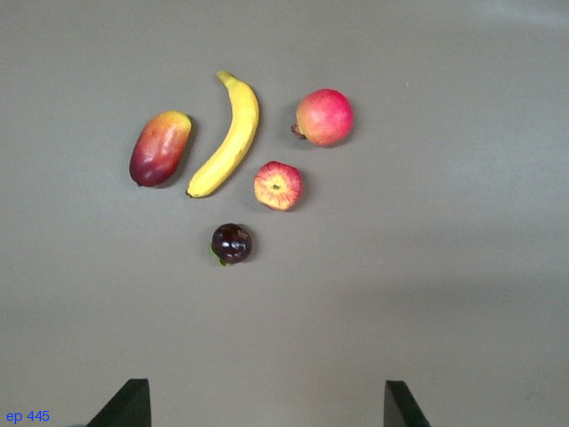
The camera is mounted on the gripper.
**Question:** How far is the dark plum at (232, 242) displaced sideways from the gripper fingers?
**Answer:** 7.6 centimeters left

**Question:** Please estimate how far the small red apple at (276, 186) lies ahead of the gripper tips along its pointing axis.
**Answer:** ~40.1 centimeters

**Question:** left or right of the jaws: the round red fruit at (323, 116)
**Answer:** right

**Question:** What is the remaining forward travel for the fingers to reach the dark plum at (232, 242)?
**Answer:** ~41.5 centimeters

